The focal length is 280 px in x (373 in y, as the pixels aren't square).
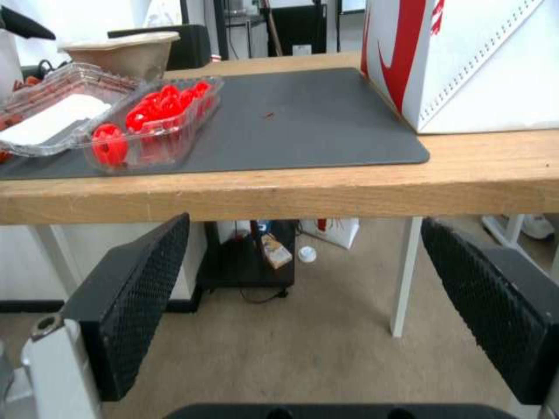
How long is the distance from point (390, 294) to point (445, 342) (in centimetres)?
24.3

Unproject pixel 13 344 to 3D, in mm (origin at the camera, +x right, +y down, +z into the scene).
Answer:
(-1102, 414, 1143)

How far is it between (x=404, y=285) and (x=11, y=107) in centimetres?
101.6

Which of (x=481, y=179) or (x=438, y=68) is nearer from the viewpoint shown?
(x=481, y=179)

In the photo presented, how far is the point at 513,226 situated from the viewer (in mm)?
1324

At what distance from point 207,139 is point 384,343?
96.8 cm

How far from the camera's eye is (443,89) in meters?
0.254

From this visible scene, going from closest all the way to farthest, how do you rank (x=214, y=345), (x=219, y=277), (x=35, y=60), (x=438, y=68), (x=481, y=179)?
(x=481, y=179), (x=438, y=68), (x=35, y=60), (x=214, y=345), (x=219, y=277)

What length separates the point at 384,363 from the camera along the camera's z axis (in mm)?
985

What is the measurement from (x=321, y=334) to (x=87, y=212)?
3.160 feet

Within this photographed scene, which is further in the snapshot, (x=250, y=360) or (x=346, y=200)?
(x=250, y=360)

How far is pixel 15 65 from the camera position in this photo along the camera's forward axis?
487mm

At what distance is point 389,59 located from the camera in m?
0.333

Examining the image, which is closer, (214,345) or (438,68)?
(438,68)

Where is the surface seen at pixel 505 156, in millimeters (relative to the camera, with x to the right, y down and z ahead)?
(177, -32, 221)

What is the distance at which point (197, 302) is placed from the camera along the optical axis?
120.2 cm

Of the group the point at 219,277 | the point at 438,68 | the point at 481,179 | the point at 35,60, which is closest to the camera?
the point at 481,179

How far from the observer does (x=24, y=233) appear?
1102 millimetres

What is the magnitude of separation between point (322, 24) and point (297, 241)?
1.676 m

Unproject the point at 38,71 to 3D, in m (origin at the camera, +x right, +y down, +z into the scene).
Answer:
(-0.636, -0.271, 0.725)

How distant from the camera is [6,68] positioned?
1.520 ft

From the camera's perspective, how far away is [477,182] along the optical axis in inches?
7.77

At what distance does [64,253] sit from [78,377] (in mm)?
1310
